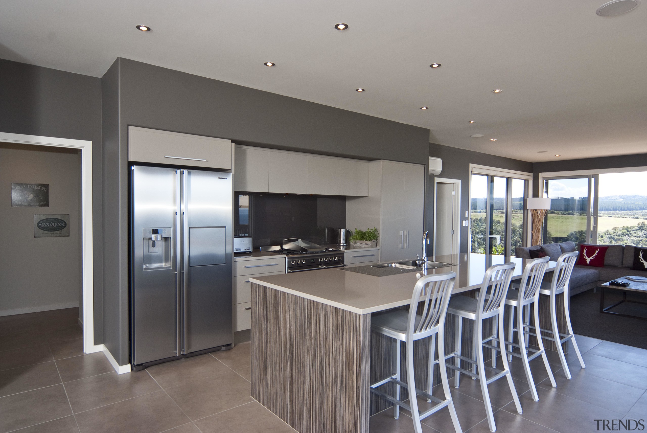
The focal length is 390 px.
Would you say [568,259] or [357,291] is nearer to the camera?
[357,291]

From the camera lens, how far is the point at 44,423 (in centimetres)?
243

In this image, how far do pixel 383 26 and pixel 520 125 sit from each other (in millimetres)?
3617

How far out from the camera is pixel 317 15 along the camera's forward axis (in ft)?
8.04

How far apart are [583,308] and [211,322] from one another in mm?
4986

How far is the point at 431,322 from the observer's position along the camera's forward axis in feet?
7.20

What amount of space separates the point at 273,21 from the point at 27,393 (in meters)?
3.11

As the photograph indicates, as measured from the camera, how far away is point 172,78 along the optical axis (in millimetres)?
3342

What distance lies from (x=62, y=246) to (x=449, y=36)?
5154 millimetres

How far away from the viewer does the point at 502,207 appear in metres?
8.53

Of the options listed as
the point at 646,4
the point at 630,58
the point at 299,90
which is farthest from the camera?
the point at 299,90

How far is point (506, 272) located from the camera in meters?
2.64

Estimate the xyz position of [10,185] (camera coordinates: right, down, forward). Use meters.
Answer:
(-3.82, -0.38, 4.77)

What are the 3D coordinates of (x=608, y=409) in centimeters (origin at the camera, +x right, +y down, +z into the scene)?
(191, 129, 262)

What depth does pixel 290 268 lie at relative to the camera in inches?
164

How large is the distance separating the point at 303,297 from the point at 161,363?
6.08 ft

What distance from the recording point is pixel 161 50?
2.97m

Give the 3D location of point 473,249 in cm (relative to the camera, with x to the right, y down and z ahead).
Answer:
(305, 66, 793)

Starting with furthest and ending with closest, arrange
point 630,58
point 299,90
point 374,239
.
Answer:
1. point 374,239
2. point 299,90
3. point 630,58

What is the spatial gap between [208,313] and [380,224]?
8.01ft

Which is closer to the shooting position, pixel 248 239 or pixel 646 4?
pixel 646 4

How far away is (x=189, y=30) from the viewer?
2.66 m

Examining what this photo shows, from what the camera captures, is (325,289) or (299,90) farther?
(299,90)
